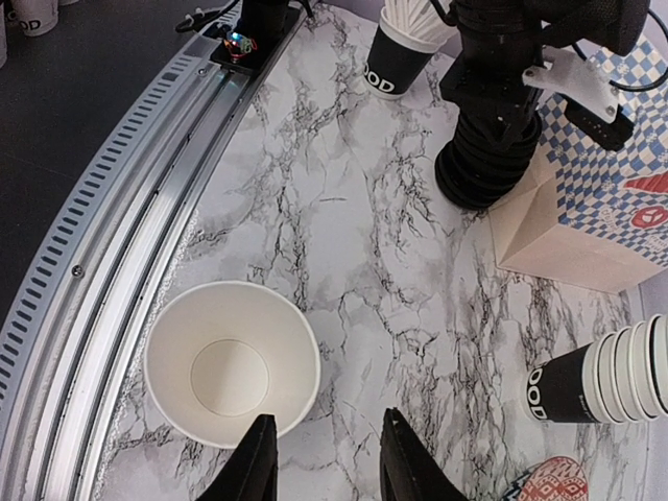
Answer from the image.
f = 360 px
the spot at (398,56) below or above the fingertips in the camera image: Above
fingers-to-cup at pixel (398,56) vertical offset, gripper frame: Up 4.9 in
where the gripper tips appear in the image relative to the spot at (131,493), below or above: Above
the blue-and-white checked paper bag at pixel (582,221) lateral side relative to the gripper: Right
